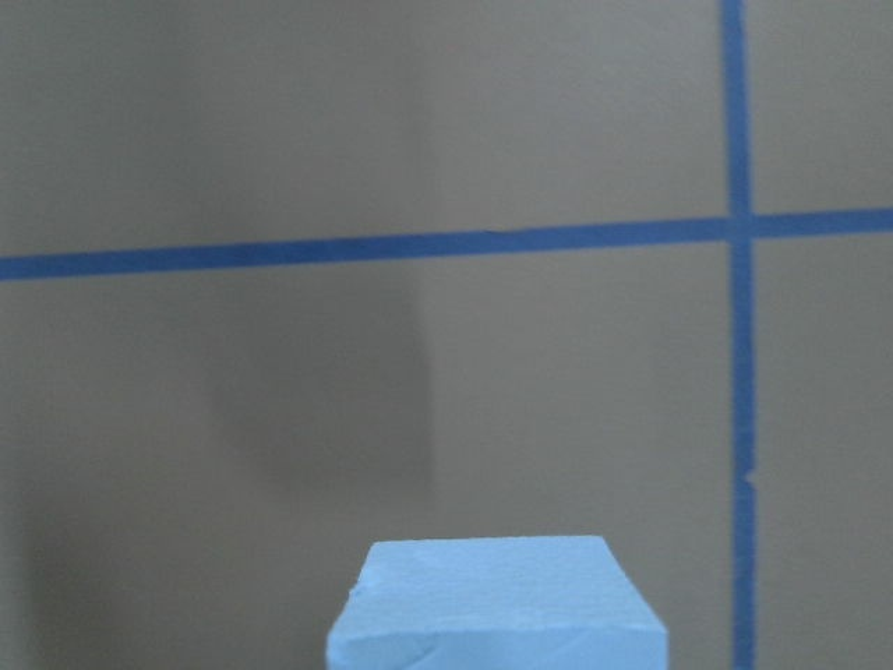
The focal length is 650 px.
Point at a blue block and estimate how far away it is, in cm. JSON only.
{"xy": [588, 627], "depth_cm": 12.2}
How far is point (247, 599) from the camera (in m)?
0.276
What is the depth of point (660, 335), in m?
0.267
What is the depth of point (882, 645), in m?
0.272
